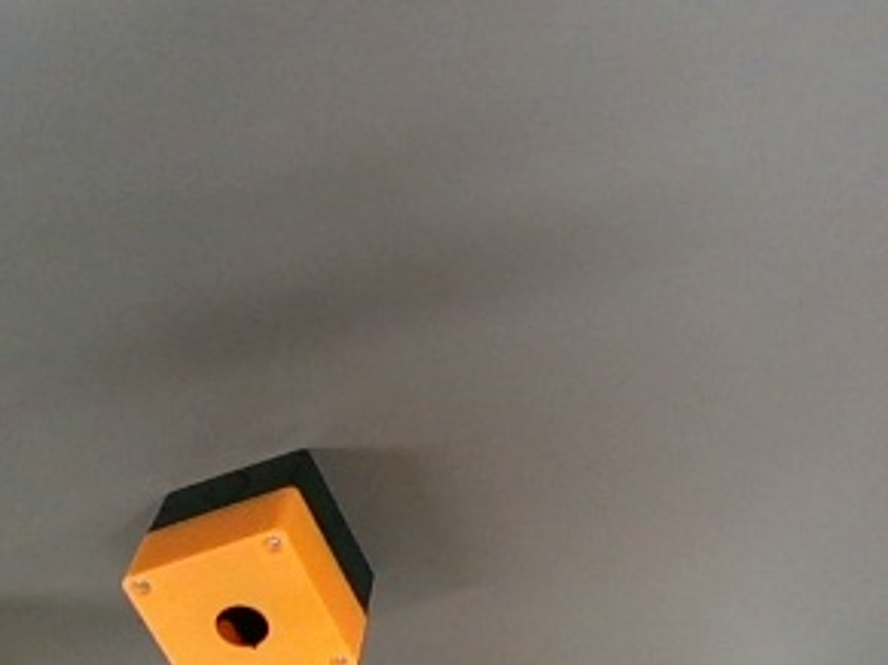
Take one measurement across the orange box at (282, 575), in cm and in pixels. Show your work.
Real size ≈ 9.5 cm
Opposite edges: (145, 621), (362, 549)
Apparent size = √((362 - 145)² + (621 - 549)²) = 229 px
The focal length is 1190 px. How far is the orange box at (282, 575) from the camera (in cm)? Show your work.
Distance from the camera = focal length · real size / apparent size = 1190 · 9.5 / 229 = 49.4 cm
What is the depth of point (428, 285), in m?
0.497
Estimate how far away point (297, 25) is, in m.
0.452
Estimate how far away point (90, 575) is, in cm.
54.1
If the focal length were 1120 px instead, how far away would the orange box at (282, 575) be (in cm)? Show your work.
Distance from the camera = focal length · real size / apparent size = 1120 · 9.5 / 229 = 46.5 cm
